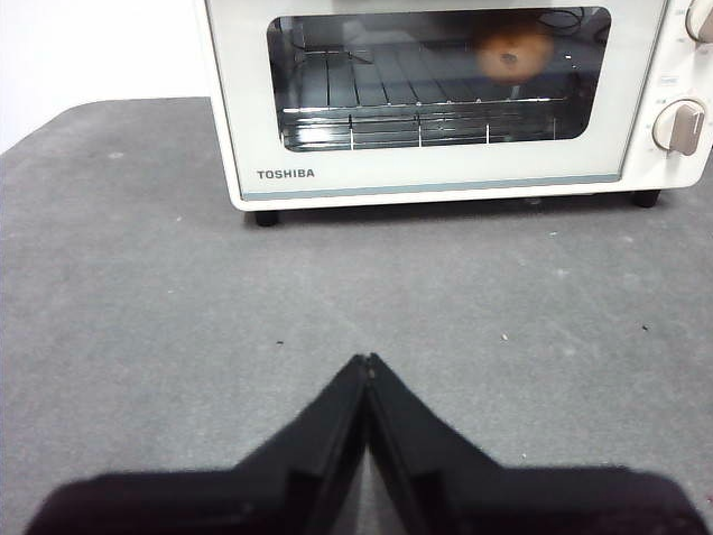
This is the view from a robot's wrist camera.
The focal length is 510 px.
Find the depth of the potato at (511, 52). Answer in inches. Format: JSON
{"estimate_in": 13.1}
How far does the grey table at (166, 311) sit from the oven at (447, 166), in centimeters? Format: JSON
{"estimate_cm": 22.0}
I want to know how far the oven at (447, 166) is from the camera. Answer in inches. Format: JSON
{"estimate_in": 14.8}
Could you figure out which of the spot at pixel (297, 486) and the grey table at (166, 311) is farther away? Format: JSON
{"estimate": "grey table at (166, 311)"}
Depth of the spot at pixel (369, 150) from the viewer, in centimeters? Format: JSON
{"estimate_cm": 36.4}
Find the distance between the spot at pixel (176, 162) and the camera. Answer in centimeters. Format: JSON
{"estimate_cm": 52.6}
